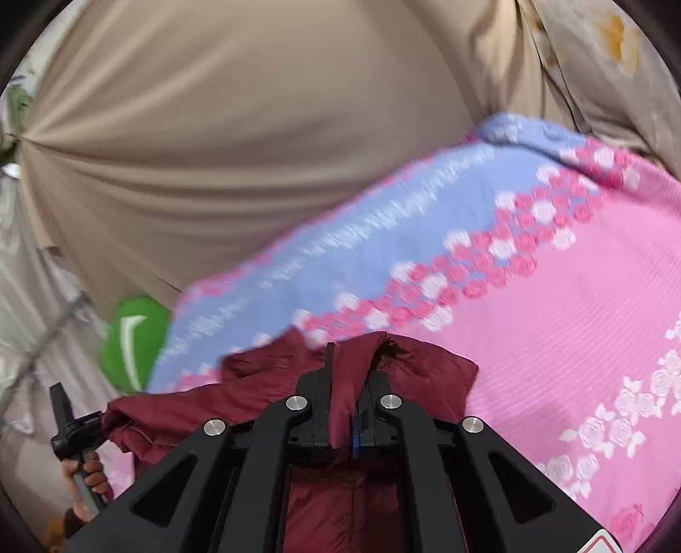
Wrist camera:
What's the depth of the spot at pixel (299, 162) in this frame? 49.2 cm.
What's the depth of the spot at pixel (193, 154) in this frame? 43.5 cm.
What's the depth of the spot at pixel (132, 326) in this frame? 69.1 cm.
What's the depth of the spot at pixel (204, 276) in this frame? 70.3 cm.
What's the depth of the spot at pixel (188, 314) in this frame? 67.8 cm.
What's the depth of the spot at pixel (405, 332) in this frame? 30.7 cm.
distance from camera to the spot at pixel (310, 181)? 52.6 cm.
